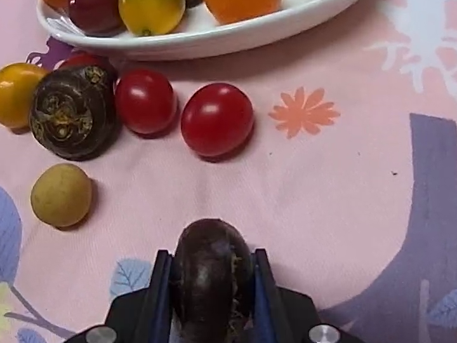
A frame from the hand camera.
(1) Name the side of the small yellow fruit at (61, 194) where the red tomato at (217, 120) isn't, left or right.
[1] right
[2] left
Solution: [2] left
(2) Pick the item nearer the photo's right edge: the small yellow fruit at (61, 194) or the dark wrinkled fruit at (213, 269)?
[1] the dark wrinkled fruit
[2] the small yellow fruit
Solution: [1] the dark wrinkled fruit
